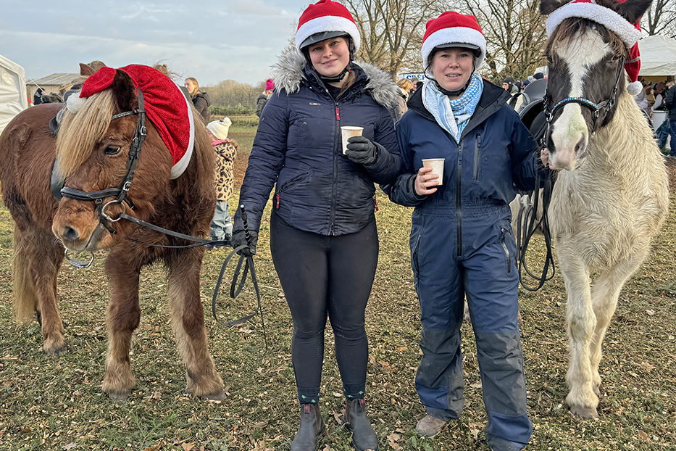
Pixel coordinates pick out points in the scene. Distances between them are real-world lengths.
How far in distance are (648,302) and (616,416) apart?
6.88 feet

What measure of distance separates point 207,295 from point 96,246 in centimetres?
260

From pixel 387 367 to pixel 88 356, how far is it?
2.31 meters

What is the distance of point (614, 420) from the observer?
2.84 meters

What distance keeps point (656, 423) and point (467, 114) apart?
212cm

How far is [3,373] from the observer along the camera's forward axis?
3488 mm

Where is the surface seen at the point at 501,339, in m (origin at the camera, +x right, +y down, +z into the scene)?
(0.77, 0.54, 2.28)

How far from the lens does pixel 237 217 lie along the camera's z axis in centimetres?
242

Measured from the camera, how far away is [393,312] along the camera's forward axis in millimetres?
4472

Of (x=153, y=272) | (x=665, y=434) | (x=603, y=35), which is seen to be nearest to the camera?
(x=603, y=35)

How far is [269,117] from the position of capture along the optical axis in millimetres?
2370

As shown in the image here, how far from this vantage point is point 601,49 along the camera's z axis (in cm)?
224

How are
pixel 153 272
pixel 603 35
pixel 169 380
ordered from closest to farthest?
1. pixel 603 35
2. pixel 169 380
3. pixel 153 272

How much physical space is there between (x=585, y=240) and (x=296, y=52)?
1.98 metres

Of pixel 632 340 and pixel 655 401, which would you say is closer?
pixel 655 401

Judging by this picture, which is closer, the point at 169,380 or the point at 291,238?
the point at 291,238

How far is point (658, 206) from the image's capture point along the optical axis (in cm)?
285

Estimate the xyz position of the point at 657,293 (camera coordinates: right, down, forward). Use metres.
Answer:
(3.14, 0.67, 4.73)

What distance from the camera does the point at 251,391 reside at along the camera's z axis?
10.6ft

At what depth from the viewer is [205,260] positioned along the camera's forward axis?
5.98 m

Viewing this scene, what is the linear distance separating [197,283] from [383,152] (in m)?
1.54

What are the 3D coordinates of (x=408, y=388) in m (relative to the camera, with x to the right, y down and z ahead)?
(0.47, 1.09, 3.23)

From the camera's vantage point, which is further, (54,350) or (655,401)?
(54,350)
